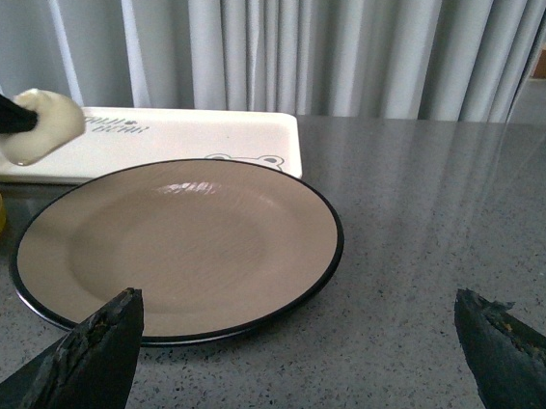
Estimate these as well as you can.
From the lens, the surface at (356, 205) is about 16.2 inches away.
Relative to the camera, the surface at (433, 16) sits at a depth of 24.1 inches.
The estimated depth of the surface at (197, 259) from the camera is 11.2 inches.
How much farther the surface at (59, 37) is than the surface at (536, 264) from the camera: 11.9 inches.
The direct distance between the surface at (536, 264) and the surface at (59, 37) works out to 28.9 inches.
Measured from the camera, the surface at (442, 62) is 26.4 inches away.
Relative to the camera, the surface at (361, 374) sits at a depth of 8.9 inches.
Straight-line distance, the surface at (197, 259) to the surface at (442, 62): 23.3 inches.
